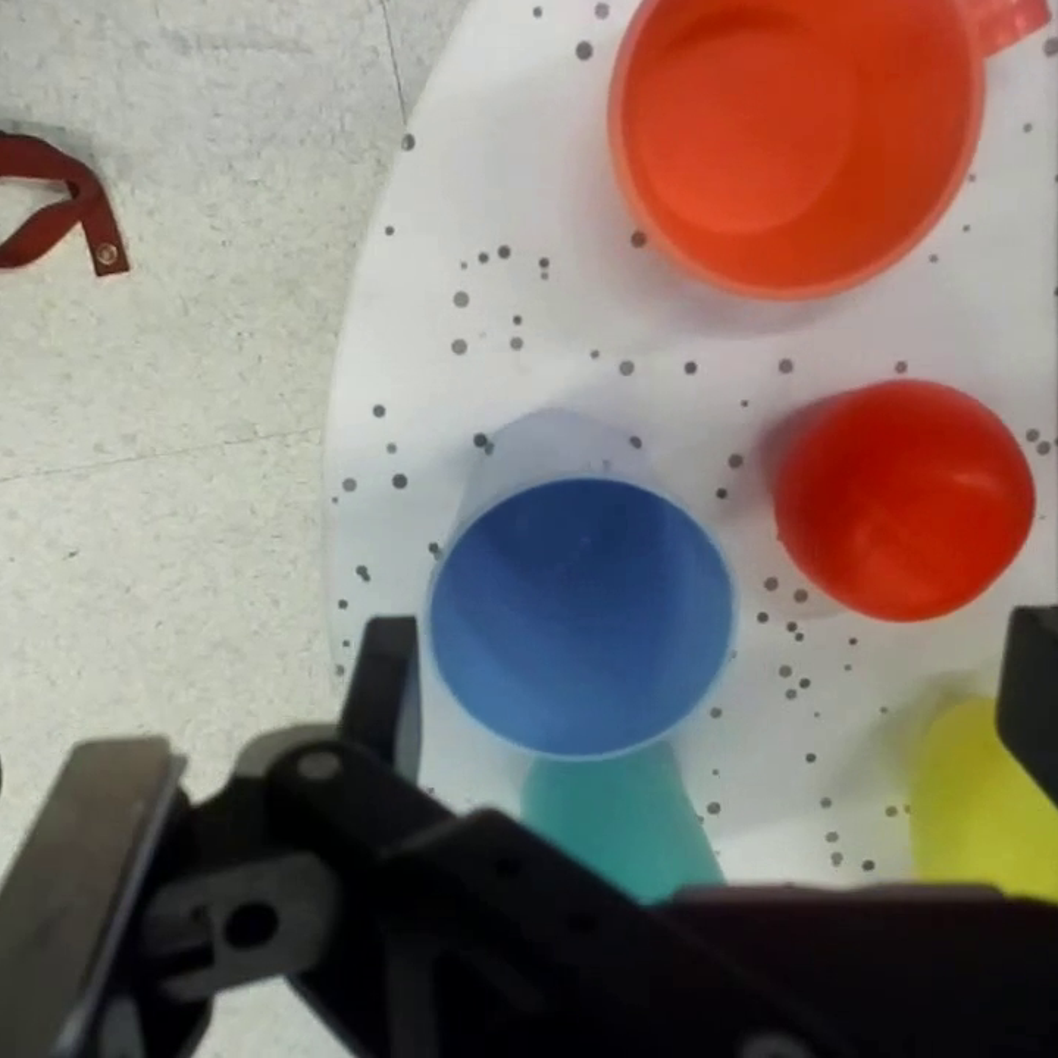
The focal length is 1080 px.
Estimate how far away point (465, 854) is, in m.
0.092
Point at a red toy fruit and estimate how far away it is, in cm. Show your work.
Position in the image: (904, 498)
Edge pixels: (791, 558), (1016, 442)
Size in the image = √((1016 − 791)² + (558 − 442)²) = 253 px
Actual size ≈ 4.5 cm
Distance = focal length × actual size ÷ size in the image = 1080 × 4.5 ÷ 253 = 19.2 cm
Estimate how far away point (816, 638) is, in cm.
23.5
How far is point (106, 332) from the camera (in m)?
0.780
